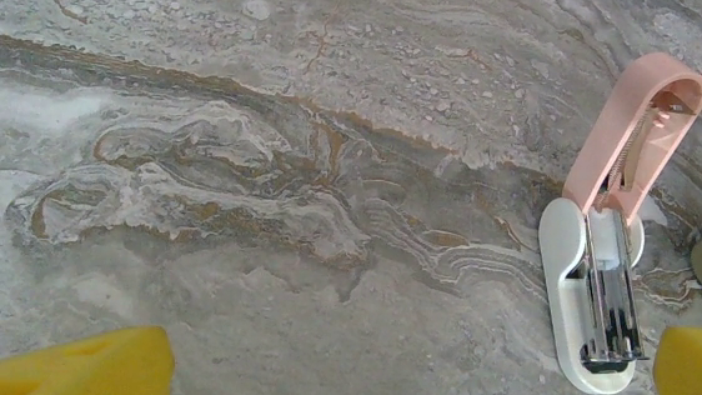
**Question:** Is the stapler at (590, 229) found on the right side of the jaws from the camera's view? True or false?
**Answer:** True

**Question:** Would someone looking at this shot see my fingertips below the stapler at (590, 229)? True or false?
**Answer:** True

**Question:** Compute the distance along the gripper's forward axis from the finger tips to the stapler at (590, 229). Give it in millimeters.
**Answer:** 76 mm

